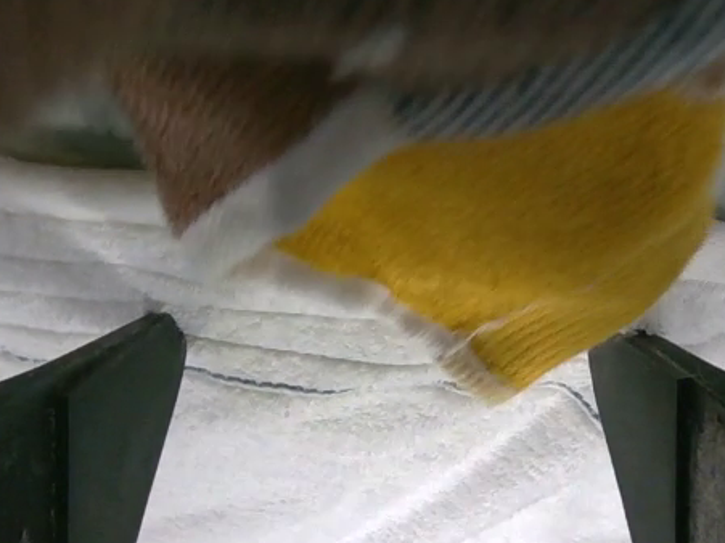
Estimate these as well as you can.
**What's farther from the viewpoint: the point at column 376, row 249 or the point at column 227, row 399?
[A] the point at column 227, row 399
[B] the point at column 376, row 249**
[A]

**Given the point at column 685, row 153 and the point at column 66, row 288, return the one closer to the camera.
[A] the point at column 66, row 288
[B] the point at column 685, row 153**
[B]

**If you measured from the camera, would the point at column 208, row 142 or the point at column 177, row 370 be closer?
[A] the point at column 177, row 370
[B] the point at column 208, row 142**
[B]

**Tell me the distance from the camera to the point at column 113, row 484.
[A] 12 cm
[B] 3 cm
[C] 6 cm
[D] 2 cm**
[A]

